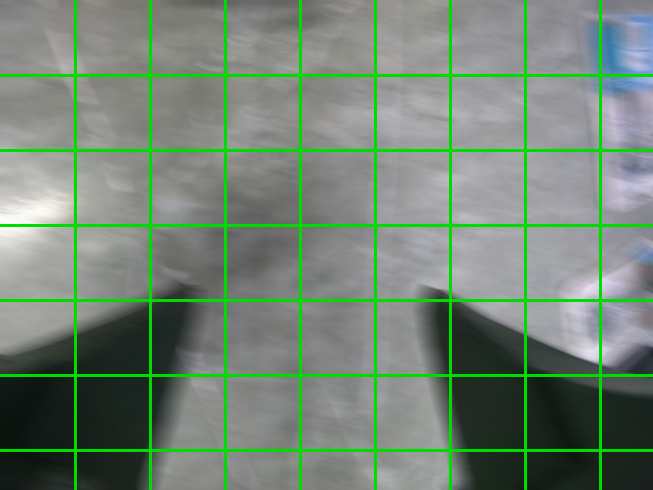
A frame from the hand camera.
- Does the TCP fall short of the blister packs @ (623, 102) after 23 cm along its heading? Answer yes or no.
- yes
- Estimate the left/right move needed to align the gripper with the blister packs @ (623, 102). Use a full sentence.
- Compared with the fingertips, the blister packs @ (623, 102) sit off to the side by 31.6 cm right.
